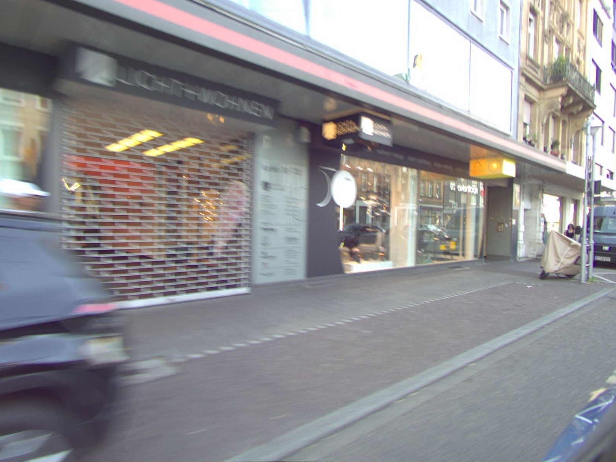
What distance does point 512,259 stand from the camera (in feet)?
52.8

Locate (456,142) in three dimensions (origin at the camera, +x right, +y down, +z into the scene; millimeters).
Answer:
(3949, -2288, 10537)

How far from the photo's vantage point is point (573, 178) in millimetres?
19323

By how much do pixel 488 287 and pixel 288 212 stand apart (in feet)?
16.7

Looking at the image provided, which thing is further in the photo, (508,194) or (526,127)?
(526,127)

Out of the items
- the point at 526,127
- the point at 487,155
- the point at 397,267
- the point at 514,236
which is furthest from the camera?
the point at 526,127

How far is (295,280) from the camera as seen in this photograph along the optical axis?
8034 millimetres

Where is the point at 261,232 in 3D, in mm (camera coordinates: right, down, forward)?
(-923, 22, 7427)

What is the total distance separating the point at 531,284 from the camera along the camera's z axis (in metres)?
9.97

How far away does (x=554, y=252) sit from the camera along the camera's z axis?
11345mm

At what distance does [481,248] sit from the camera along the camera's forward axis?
1481cm

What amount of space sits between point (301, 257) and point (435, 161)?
6025 mm

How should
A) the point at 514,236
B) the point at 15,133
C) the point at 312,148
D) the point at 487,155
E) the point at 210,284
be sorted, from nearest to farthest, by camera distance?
the point at 15,133, the point at 210,284, the point at 312,148, the point at 487,155, the point at 514,236

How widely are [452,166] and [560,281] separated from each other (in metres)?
4.36

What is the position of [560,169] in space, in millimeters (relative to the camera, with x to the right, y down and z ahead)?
(9822, -2306, 15668)

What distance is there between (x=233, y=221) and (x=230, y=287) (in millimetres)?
1331

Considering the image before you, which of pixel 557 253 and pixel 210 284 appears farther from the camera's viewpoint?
pixel 557 253

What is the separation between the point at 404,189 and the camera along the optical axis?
1156 centimetres

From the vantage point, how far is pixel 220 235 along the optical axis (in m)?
7.78

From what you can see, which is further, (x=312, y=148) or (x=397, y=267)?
(x=397, y=267)

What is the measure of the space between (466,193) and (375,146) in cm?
711

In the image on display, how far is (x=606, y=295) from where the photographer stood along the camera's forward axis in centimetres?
923

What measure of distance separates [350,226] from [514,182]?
6.85 m
